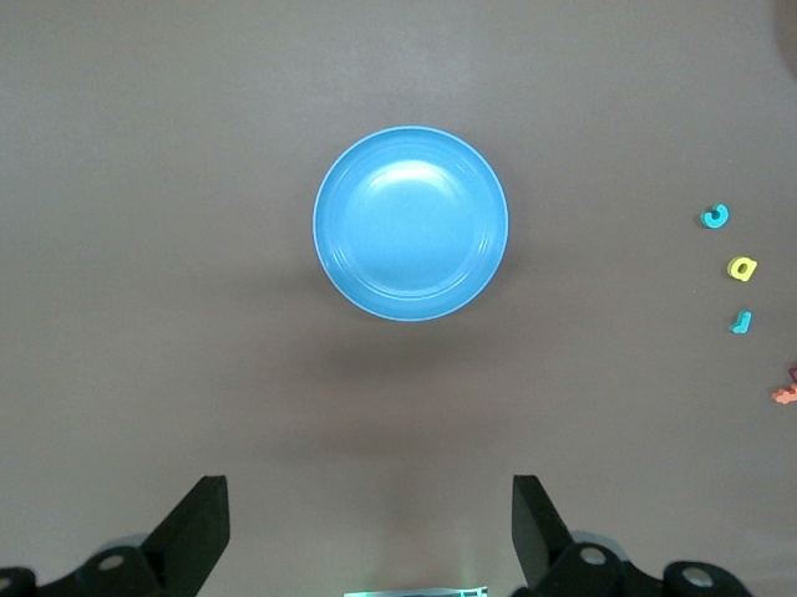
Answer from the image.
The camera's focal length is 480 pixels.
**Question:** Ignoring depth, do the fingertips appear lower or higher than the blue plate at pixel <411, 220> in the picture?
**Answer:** In the picture, the fingertips appear lower than the blue plate at pixel <411, 220>.

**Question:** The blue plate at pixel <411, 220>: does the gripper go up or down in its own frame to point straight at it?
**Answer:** Move the gripper up.

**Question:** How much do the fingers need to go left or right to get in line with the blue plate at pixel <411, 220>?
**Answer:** Just about 1.9 centimeters to the right.

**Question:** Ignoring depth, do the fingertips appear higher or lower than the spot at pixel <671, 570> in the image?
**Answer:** In the image, the fingertips appear higher than the spot at pixel <671, 570>.

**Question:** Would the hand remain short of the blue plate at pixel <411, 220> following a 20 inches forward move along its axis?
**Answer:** nope

